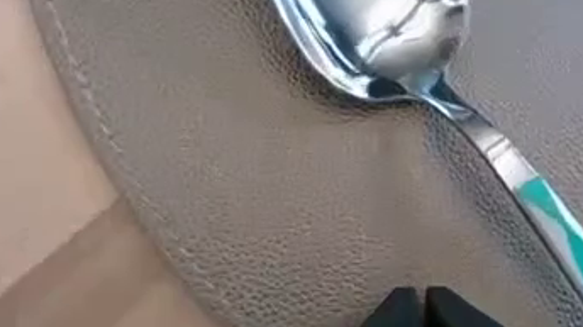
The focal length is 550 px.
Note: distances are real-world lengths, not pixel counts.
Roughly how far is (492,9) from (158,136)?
83 millimetres

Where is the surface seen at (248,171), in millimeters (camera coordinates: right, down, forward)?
(-8, 2, 116)

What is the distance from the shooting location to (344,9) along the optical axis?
0.403ft

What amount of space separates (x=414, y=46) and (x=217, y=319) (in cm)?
7.1

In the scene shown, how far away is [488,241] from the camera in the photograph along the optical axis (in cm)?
11.2

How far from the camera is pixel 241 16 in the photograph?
129 mm

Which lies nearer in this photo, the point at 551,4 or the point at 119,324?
the point at 119,324

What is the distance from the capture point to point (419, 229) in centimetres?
11.3

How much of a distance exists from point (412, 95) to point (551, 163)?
36 mm

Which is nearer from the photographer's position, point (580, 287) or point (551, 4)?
point (580, 287)

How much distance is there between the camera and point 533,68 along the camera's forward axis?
126 mm

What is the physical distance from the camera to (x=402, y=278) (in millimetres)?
109

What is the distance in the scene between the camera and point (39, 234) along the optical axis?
0.11m

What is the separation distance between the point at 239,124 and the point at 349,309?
0.04 meters

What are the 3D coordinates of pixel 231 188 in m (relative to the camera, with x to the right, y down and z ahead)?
(-0.012, 0.005, 0.115)

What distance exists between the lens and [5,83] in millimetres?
120

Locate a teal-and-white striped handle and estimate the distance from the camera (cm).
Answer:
(505, 165), 11.4 cm
